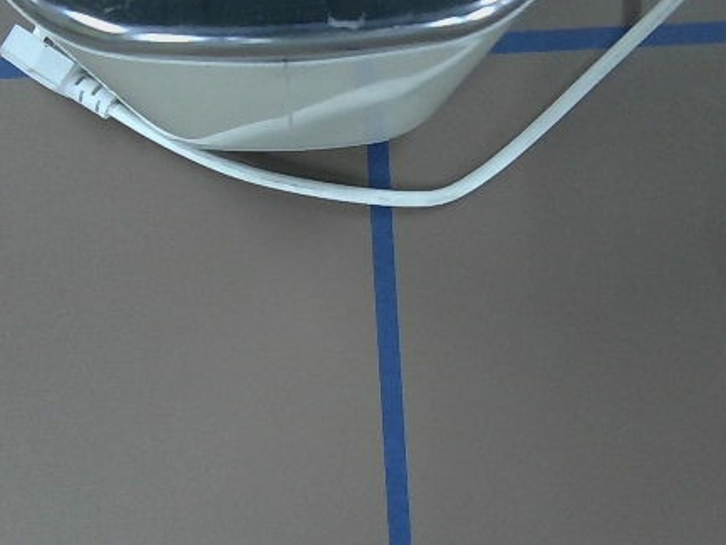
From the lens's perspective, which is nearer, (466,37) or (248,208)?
(466,37)

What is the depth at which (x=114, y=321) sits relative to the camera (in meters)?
0.354

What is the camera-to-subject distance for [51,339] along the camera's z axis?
35.2 centimetres

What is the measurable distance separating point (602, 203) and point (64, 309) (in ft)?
0.836

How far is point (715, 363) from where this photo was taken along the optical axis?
375 millimetres

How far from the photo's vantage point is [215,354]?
1.175ft

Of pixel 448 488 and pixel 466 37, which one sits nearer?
pixel 466 37

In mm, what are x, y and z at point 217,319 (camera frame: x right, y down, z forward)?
(-68, 22, 358)

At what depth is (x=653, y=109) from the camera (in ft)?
1.218

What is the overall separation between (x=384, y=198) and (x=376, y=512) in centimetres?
14.4

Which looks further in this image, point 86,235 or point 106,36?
point 86,235

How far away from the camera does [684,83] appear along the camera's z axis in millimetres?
372

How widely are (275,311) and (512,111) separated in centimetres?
14.4

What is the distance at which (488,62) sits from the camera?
36.5 centimetres

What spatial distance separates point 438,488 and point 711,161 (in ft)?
0.651

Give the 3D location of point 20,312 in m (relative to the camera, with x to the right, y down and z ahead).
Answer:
(-0.158, 0.019, 0.351)

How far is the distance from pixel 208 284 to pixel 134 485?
0.099 meters

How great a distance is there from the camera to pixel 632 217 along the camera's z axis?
1.219 feet

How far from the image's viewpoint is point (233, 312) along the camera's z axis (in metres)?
0.358

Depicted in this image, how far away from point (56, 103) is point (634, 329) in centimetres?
28.9

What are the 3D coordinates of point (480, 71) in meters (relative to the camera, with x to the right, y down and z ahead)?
(0.055, -0.094, 0.365)
